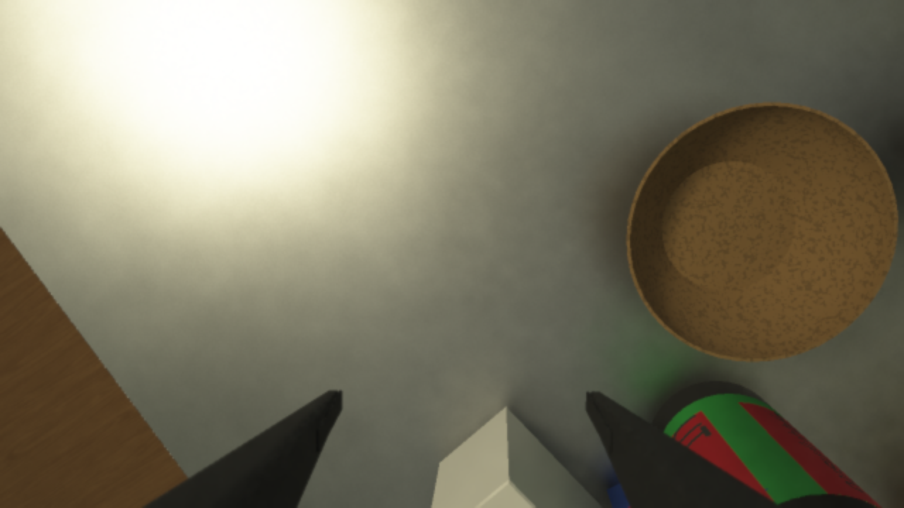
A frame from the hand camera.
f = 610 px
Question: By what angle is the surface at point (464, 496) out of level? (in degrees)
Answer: 90 degrees

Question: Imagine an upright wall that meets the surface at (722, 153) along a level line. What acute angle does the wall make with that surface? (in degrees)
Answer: 43 degrees

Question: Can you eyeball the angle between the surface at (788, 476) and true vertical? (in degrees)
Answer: 0 degrees

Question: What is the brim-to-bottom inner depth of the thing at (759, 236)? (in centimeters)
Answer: 3cm

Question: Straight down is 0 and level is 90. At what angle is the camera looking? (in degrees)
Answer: 10 degrees

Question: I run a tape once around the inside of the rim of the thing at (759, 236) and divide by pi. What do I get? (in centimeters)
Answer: 9cm

